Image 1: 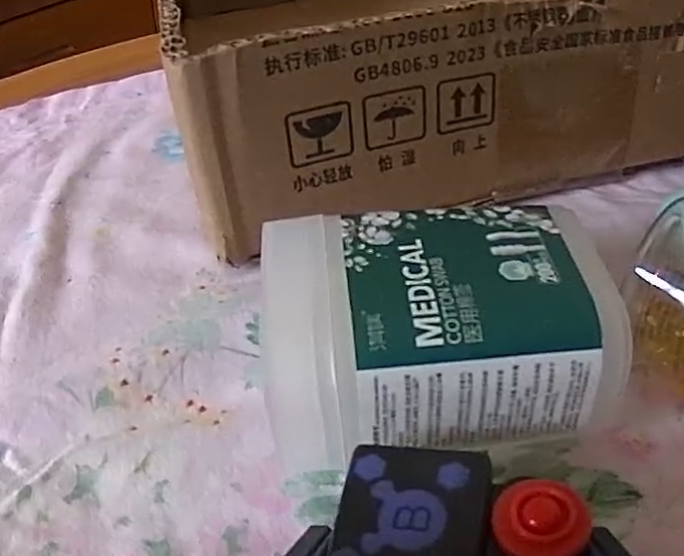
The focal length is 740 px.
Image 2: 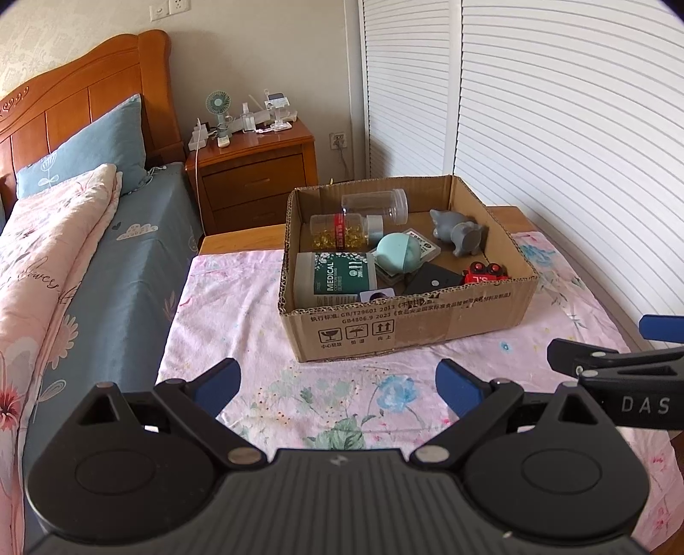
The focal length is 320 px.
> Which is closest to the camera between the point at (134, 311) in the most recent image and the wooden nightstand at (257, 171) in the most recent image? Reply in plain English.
the point at (134, 311) in the most recent image
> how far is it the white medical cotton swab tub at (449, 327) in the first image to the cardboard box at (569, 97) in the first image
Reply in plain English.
Roughly 12.3 cm in a straight line.
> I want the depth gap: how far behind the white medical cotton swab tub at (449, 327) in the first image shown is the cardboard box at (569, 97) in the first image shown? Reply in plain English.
The cardboard box at (569, 97) in the first image shown is 8.4 cm farther back.
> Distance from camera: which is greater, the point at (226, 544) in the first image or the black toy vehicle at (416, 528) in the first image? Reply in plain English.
The point at (226, 544) in the first image.
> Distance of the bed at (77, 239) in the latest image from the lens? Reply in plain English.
About 61.5 cm from the camera.
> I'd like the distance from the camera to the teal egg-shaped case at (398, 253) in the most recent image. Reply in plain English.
That's 34.5 cm.
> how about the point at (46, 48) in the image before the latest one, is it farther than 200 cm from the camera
no
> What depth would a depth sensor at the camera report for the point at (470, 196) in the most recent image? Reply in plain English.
Estimated at 40.0 cm.
